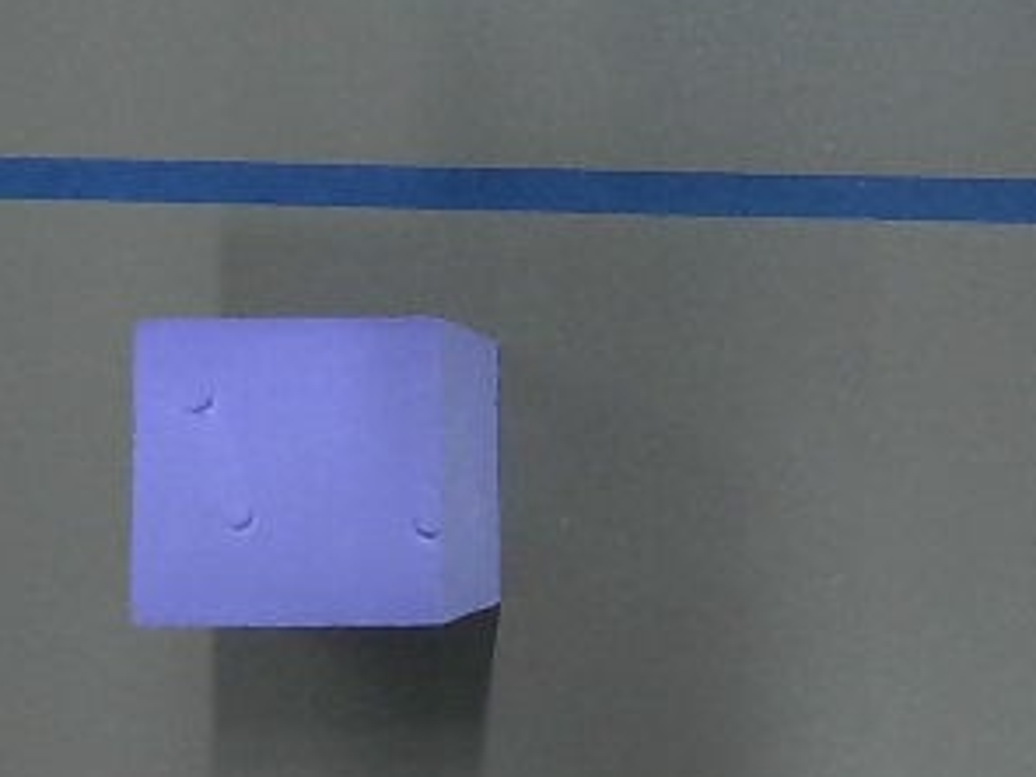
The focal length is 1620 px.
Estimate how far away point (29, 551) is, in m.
0.380
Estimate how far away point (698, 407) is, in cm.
37.4
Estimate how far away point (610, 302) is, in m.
0.376
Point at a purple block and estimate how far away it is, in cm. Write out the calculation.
Location: (316, 456)
Opposite edges: (314, 320), (314, 624)
Apparent size = 624 - 320 = 304 px
Actual size: about 5.9 cm
Depth = focal length * actual size / apparent size = 1620 * 5.9 / 304 = 31.4 cm
